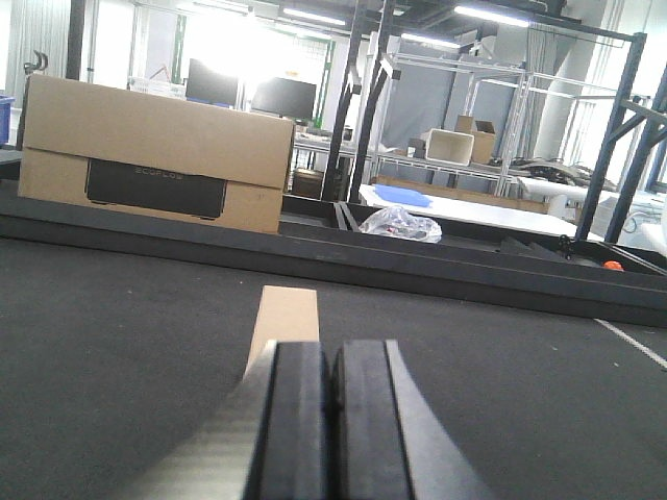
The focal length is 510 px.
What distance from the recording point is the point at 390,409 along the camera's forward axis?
9.1 centimetres

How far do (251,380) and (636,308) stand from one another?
1.181 meters

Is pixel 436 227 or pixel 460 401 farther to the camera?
pixel 436 227

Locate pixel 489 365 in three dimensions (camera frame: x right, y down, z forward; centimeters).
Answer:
(24.3, 20.3, 76.9)

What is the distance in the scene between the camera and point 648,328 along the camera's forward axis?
41.82 inches

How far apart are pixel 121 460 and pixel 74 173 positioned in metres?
0.633

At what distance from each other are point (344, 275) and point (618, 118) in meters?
1.649

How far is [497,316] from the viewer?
0.979 meters

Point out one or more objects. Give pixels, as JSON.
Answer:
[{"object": "narrow brown strip", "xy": [286, 319]}, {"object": "open beige bin", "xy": [460, 145]}]

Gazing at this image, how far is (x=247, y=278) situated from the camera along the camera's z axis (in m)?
0.939

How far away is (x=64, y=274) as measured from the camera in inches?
32.36

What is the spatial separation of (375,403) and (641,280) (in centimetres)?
145.6

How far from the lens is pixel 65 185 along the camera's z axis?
37.03 inches

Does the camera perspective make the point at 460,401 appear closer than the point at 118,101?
Yes

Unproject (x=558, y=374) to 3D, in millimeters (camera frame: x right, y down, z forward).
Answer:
(348, 219, 779)

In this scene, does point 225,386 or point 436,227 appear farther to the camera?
point 436,227

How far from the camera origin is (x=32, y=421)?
48.5 cm

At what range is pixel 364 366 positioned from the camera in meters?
0.103
